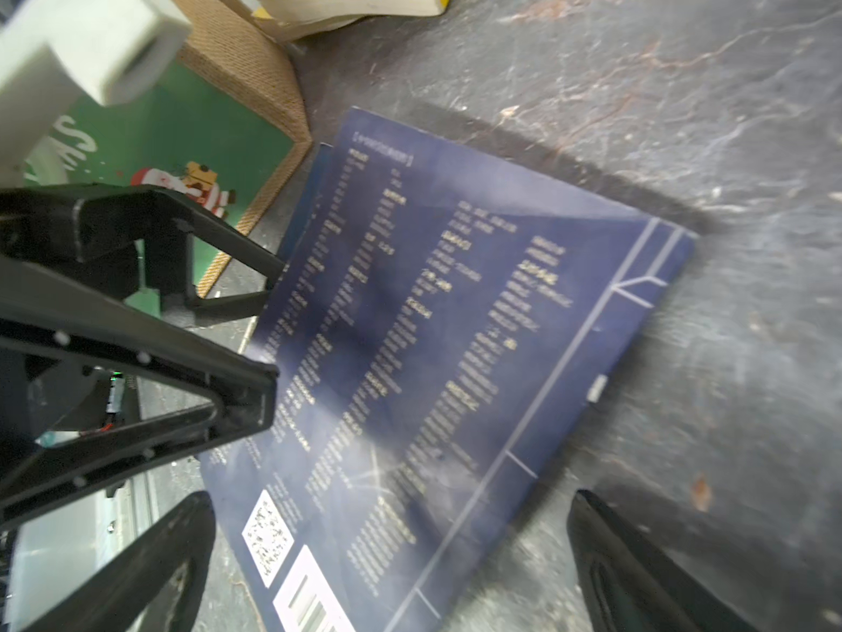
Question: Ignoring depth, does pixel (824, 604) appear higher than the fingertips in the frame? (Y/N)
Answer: N.

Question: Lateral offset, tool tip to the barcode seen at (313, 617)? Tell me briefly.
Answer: Maybe 3.0 centimeters to the left.

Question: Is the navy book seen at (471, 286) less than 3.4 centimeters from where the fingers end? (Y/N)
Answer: N.

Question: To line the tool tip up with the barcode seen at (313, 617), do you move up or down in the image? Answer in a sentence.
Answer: Nudge it down.

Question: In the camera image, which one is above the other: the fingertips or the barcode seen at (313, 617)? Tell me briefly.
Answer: In the camera image, the fingertips are above the barcode seen at (313, 617).

